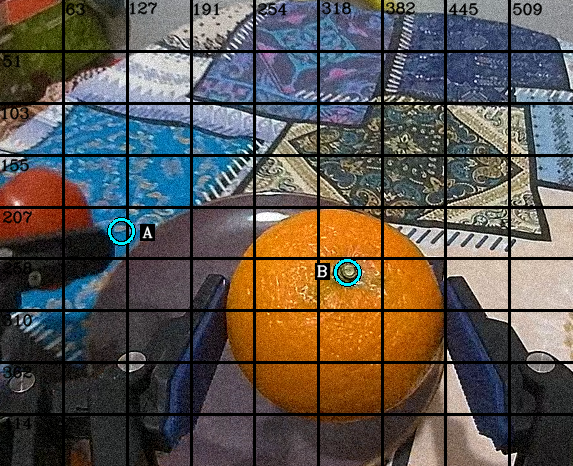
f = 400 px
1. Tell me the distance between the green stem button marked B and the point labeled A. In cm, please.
22.4 cm
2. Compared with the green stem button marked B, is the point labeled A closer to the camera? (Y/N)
N
